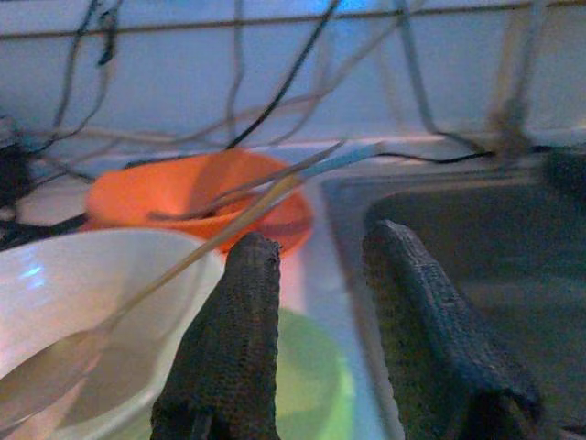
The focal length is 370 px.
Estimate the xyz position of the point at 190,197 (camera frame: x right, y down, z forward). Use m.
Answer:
(-0.109, -0.026, 0.385)

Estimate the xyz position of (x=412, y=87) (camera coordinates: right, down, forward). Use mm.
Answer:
(151, -175, 474)

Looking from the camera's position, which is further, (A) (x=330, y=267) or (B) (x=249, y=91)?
(B) (x=249, y=91)

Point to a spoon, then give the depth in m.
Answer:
(57, 371), 0.184 m

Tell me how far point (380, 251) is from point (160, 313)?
14.0cm

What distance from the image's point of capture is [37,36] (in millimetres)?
438

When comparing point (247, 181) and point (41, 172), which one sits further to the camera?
point (41, 172)

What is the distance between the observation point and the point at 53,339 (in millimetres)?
198

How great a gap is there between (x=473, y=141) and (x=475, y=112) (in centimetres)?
3.9

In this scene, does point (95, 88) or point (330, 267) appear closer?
point (330, 267)

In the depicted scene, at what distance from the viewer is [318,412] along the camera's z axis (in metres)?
0.170

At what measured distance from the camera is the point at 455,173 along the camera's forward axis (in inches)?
18.89

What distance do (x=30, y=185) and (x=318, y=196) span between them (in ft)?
1.223

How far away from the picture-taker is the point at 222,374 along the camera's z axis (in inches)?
2.30

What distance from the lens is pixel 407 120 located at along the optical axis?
1.633 feet

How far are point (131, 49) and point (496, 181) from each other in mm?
482

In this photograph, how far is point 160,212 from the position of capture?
36.0cm

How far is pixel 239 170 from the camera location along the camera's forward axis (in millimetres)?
394
